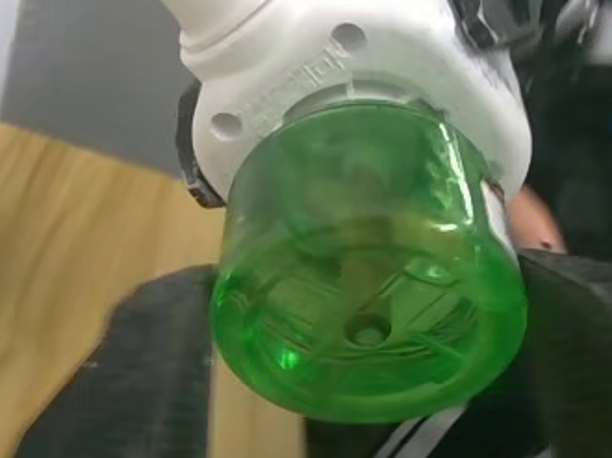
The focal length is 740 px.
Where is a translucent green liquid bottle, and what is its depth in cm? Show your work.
Location: (371, 295)
Opposite edges: (317, 112), (396, 420)
Size in pixels = √((396 − 317)² + (420 − 112)²) = 318 px
Actual size ≈ 4.7 cm
Distance = focal length × actual size / size in pixels = 740 × 4.7 / 318 = 10.9 cm
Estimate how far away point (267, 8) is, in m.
0.12
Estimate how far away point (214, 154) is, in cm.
13.5
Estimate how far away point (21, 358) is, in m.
0.41
